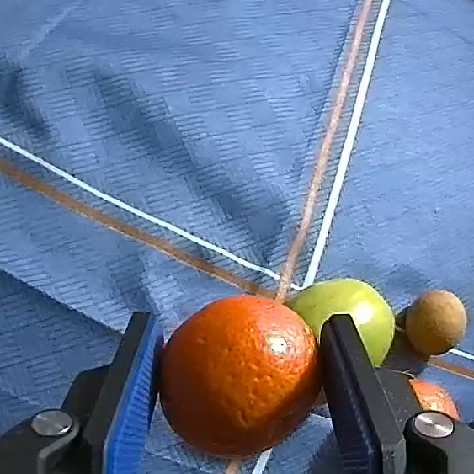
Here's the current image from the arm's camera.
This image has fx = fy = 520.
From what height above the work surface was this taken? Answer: Around 0.178 meters.
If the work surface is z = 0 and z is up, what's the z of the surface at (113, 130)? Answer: Around 0.000 meters.
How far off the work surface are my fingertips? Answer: Around 0.050 meters.
